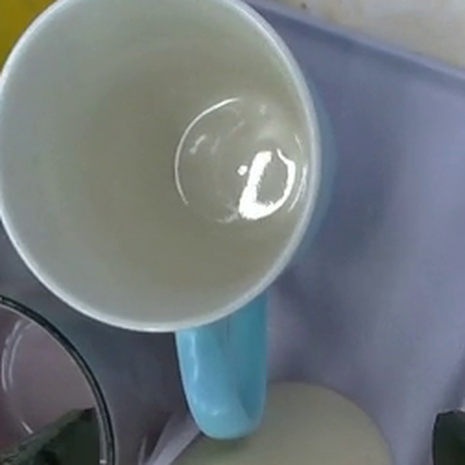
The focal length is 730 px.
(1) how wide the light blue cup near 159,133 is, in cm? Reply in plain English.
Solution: The light blue cup near 159,133 measures 8.2 cm across.
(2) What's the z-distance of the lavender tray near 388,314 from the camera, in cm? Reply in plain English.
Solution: The z-distance from the camera to the lavender tray near 388,314 is 26.9 cm.
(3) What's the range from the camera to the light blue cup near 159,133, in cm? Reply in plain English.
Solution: From where the picture was taken, the light blue cup near 159,133 is about 24.1 cm away.
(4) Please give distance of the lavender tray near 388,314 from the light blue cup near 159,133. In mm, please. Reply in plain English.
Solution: The light blue cup near 159,133 lies at a distance from the lavender tray near 388,314 of about 104 mm.
